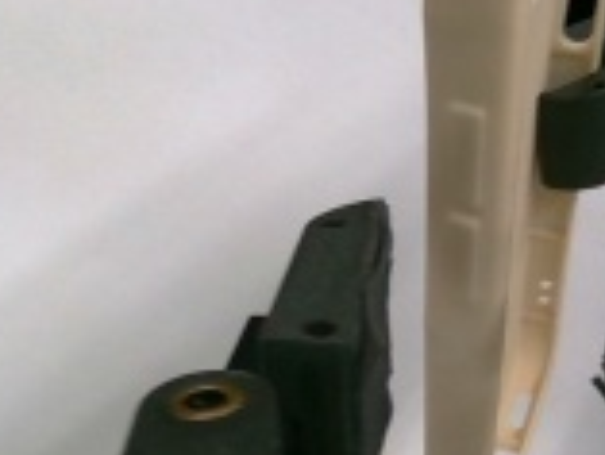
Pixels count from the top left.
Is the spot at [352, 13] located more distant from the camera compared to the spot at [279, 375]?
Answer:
Yes
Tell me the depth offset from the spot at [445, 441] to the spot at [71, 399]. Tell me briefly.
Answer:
13.5 centimeters more distance.
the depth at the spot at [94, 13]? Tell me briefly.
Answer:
About 40.4 centimeters from the camera.
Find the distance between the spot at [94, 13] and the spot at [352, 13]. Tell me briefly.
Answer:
Close to 14.2 centimeters.
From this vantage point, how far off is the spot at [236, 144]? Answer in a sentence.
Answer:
The spot at [236, 144] sits about 36.7 centimeters away.
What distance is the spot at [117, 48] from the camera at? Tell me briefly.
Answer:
Roughly 39.0 centimeters.
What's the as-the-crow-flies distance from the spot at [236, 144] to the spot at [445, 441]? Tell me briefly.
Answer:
25.4 centimeters or so.
